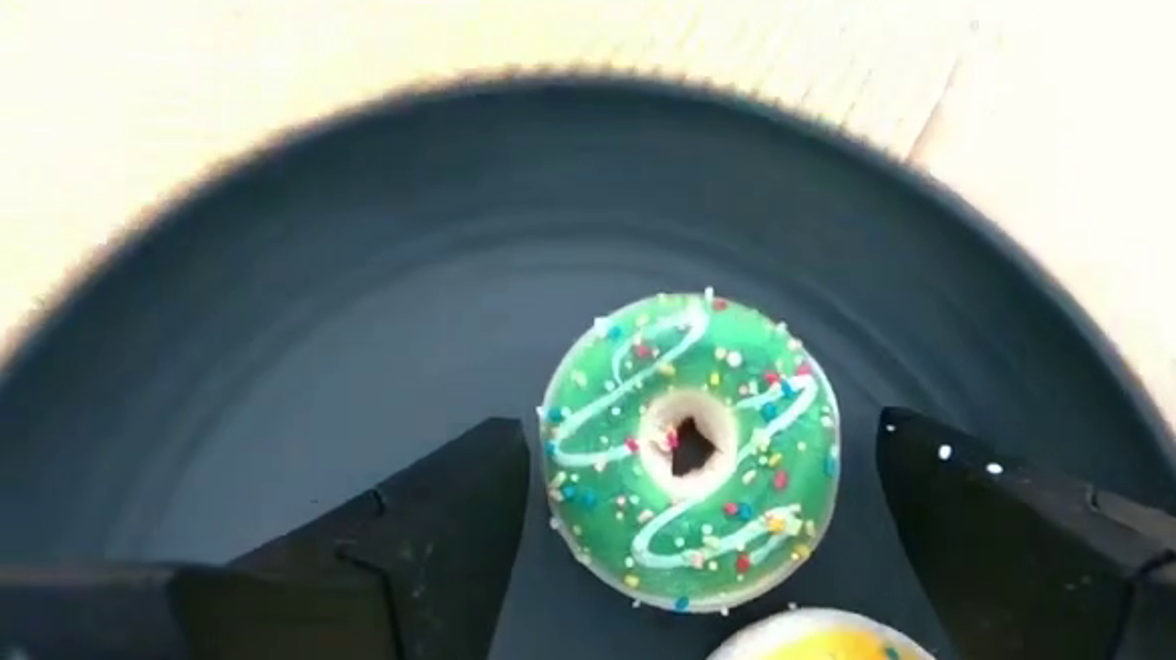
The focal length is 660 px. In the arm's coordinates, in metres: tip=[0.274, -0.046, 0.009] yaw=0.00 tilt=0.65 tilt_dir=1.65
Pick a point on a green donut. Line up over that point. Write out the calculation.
Green donut: pixel (687, 449)
Going straight down, the gripper lands at: (706, 434)
Gap right in the image ≈ -0.003 m
Gap up in the image ≈ -0.002 m
Image right, in the arm's axes = (cos(yaw), sin(yaw)) = (cos(0.00), sin(0.00)) = (1.000, 0.000)
Image up, in the arm's axes = (-sin(yaw), cos(yaw)) = (0.000, 1.000)
Move = gap right · image right + gap up · image up = -0.003 · (1.000, 0.000) + (-0.002) · (0.000, 1.000) = (-0.003, -0.002) m
New position = tip + move = (0.274, -0.046) + (-0.003, -0.002) = (0.271, -0.048) m
Length of the move = √((-0.003)² + (-0.002)²) = 0.004 m
Already lined up (within 0.02 m)? 0.004 < 0.02, so yes
